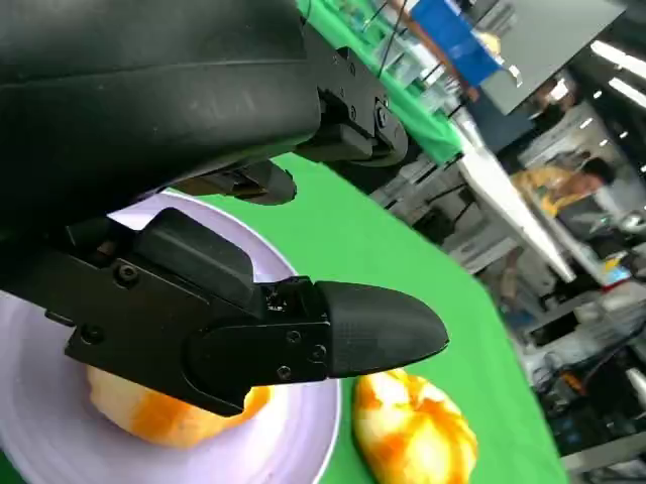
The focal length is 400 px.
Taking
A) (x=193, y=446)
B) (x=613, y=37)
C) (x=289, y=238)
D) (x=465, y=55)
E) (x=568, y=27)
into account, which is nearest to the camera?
(x=193, y=446)

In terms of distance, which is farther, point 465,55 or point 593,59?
point 593,59

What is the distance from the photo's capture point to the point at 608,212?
2.203m

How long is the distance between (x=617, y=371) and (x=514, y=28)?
1.961 m

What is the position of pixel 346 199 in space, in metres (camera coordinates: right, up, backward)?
(0.024, 0.058, -0.517)

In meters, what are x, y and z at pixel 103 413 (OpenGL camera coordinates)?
(-0.100, -0.076, -0.175)

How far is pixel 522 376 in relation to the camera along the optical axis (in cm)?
55.5

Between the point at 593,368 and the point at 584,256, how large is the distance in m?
0.653

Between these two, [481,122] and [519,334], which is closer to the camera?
[481,122]

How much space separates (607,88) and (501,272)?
2967 millimetres

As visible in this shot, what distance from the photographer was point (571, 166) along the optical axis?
8.529 ft

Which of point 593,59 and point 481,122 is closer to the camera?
point 481,122

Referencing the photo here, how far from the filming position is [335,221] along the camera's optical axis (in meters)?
0.454

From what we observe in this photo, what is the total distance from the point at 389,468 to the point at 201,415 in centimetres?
14.4

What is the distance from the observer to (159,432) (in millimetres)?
167

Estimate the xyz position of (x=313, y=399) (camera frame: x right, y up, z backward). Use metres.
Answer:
(-0.010, -0.101, -0.256)

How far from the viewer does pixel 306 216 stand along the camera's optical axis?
16.46 inches

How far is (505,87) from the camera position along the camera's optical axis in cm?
116.3

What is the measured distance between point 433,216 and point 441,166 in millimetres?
2030

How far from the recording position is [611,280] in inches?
95.23

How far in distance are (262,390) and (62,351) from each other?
0.094 m

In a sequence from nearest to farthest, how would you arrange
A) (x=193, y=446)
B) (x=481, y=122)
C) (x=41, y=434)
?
1. (x=41, y=434)
2. (x=193, y=446)
3. (x=481, y=122)

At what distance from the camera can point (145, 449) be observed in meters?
0.179
